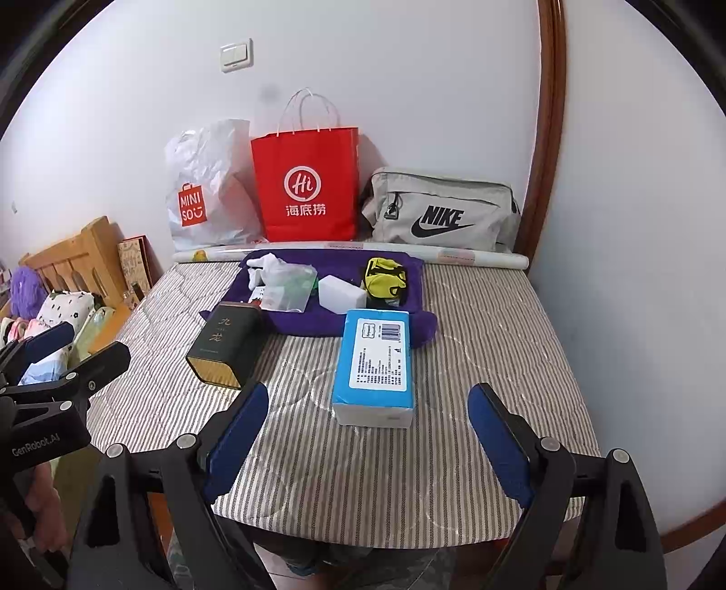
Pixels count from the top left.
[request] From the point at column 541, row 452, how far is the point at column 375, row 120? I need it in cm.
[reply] Around 71.0 centimetres.
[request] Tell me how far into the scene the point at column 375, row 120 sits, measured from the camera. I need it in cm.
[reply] Around 56.6 centimetres.
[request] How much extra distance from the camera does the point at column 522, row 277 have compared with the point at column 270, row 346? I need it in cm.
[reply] Around 15.8 centimetres.
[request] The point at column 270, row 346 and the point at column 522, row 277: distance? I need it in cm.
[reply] Around 55.5 centimetres.
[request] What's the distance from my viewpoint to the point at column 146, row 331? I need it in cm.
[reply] Around 43.3 centimetres.
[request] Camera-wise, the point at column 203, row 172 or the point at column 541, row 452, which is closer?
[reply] The point at column 541, row 452.
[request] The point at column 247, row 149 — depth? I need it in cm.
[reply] Around 54.0 centimetres.
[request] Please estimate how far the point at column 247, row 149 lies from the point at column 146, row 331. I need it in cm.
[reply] Around 46.6 centimetres.
